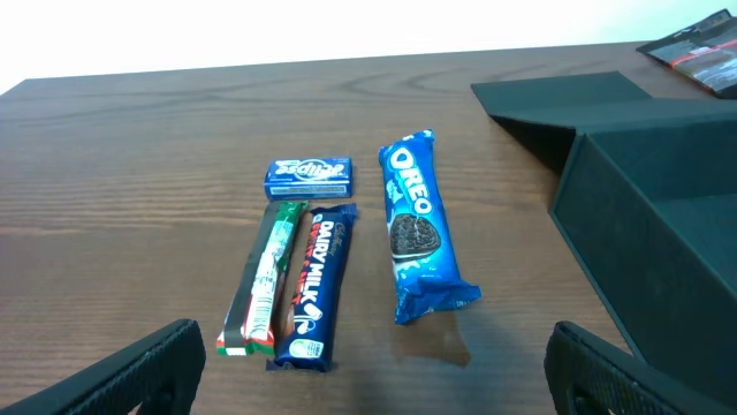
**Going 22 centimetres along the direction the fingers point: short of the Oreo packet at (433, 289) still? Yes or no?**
no

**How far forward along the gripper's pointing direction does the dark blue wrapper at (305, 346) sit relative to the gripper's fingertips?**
The dark blue wrapper at (305, 346) is 9.4 centimetres ahead.

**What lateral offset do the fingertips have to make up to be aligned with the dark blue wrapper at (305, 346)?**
Maybe 3.9 centimetres left.

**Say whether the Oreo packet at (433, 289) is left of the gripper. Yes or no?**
no

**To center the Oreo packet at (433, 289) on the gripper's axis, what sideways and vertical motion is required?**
The sideways and vertical offset from the gripper's axis to the Oreo packet at (433, 289) is 3.8 centimetres right and 7.4 centimetres down.

